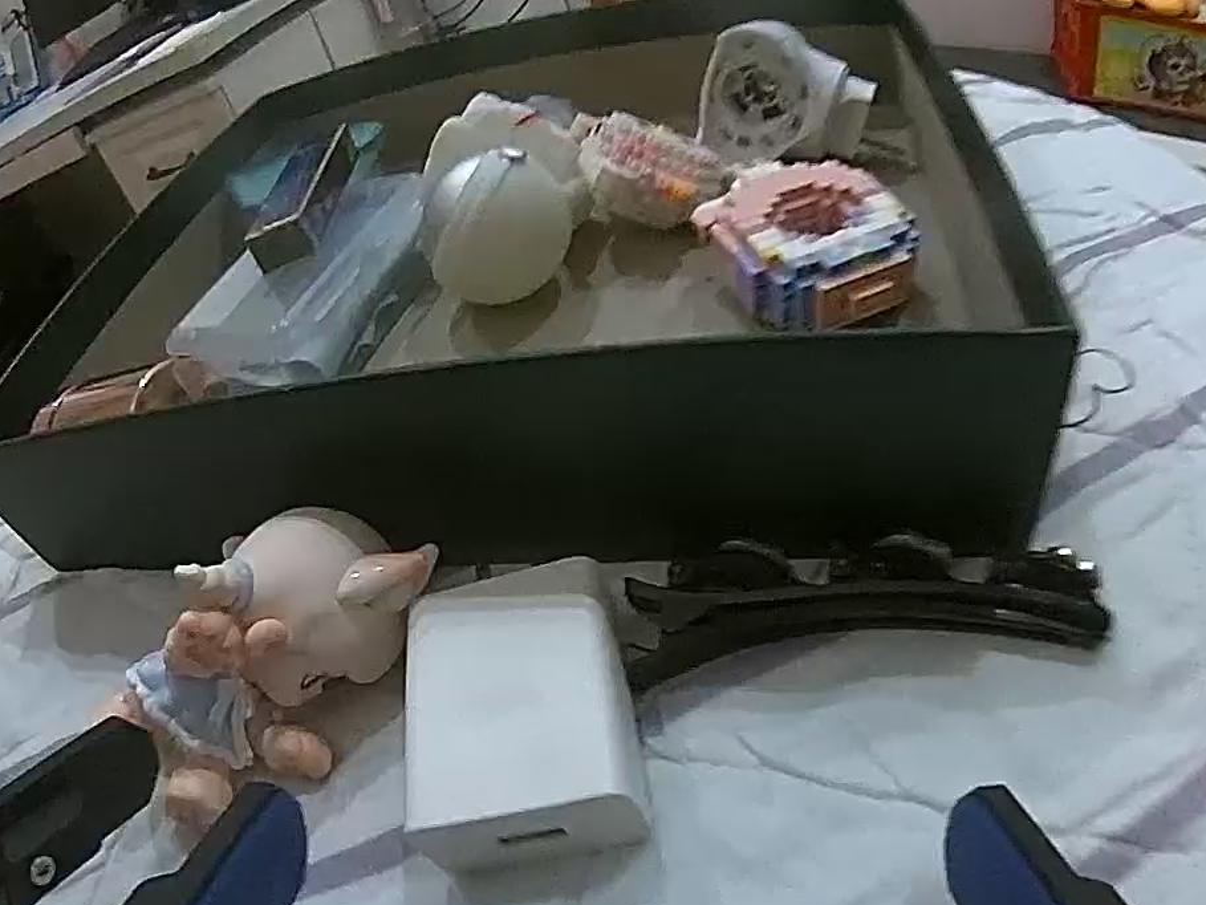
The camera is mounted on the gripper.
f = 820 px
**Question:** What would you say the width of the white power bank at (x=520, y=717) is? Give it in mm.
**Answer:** Somewhere near 40 millimeters.

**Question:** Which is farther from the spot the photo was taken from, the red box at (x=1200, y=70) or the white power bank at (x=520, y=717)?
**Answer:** The red box is the farther one.

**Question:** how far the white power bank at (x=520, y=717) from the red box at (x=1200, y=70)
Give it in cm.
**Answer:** About 125.4 centimeters, straight-line.

